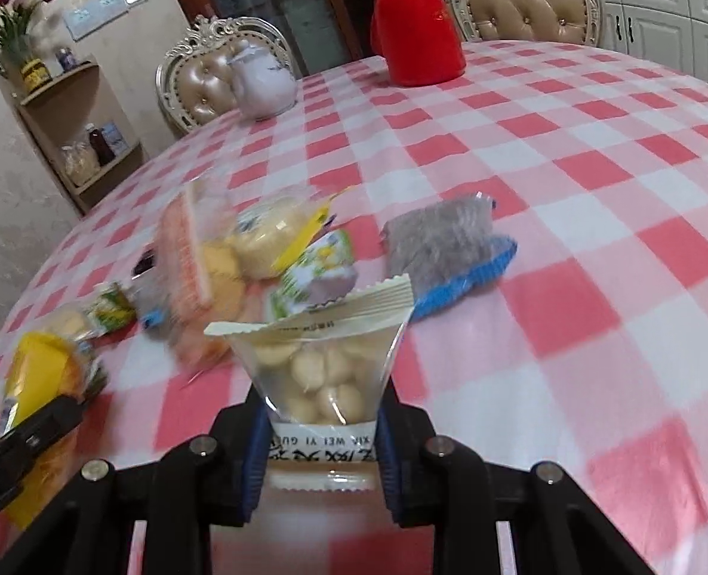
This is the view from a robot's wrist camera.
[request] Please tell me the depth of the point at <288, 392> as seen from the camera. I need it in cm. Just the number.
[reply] 10.8
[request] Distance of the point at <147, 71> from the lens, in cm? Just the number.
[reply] 104.9
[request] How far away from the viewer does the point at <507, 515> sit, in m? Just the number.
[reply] 0.066
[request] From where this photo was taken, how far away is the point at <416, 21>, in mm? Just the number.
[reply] 448
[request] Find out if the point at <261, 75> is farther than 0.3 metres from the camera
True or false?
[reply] True
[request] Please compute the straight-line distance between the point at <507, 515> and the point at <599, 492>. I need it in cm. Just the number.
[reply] 7.7
